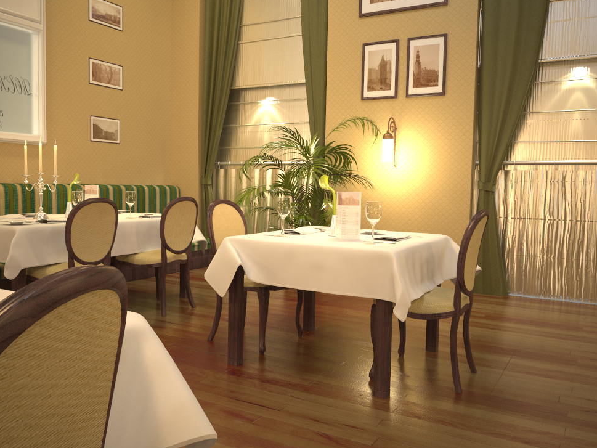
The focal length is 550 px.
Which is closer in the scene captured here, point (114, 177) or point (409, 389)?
point (409, 389)

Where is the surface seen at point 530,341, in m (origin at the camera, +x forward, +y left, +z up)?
(3.86, -1.63, -0.82)

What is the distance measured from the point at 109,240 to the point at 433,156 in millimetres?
3385

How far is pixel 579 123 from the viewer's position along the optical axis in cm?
522

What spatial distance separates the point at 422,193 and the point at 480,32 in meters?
1.71

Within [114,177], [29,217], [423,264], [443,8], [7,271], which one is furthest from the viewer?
[114,177]

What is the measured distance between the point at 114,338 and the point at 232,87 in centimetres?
647

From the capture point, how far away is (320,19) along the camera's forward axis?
626 centimetres

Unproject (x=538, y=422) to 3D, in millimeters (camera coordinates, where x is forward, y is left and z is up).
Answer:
(2520, -1097, -908)

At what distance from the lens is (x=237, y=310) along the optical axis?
318cm

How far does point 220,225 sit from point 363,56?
3.18 meters

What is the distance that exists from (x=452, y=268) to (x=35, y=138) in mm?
4407

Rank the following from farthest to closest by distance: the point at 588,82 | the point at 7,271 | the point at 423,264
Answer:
the point at 588,82, the point at 7,271, the point at 423,264

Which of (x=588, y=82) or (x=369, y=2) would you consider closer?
(x=588, y=82)

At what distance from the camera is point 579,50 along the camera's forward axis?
201 inches

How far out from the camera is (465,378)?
3.07m

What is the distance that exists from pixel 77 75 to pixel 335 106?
2.90 m

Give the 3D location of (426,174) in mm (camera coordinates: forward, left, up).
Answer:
(5733, -1336, 523)

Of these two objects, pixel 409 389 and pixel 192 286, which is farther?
pixel 192 286

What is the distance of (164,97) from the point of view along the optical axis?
7261 mm

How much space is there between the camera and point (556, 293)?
5342mm

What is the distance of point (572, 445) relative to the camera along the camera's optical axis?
230 centimetres

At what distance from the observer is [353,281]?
9.04 ft
